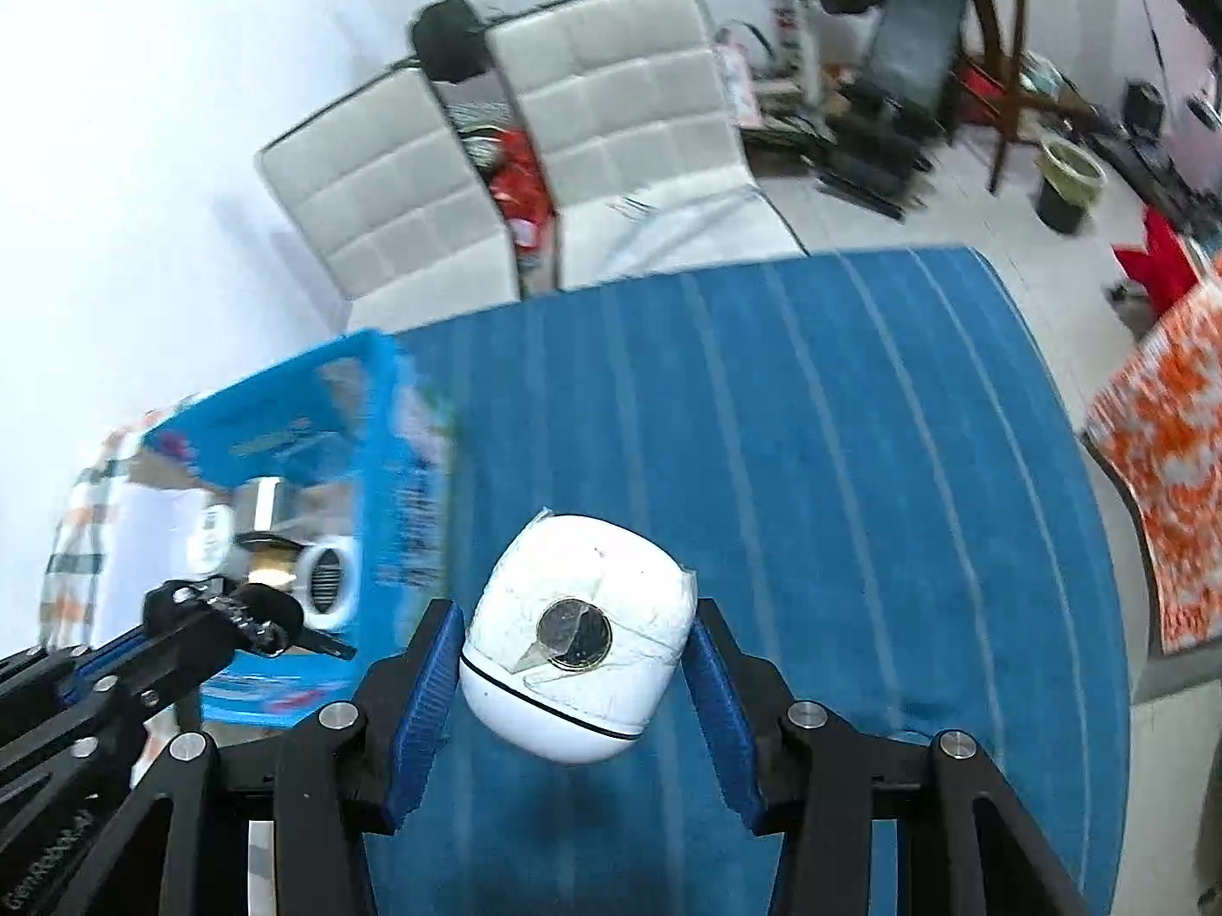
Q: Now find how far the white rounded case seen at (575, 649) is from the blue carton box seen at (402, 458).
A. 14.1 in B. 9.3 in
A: B
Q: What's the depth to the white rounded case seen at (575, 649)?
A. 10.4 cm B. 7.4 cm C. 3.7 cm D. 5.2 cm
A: A
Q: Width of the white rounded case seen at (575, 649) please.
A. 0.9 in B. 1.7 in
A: B
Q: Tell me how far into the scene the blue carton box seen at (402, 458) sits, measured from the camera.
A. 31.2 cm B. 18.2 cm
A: A
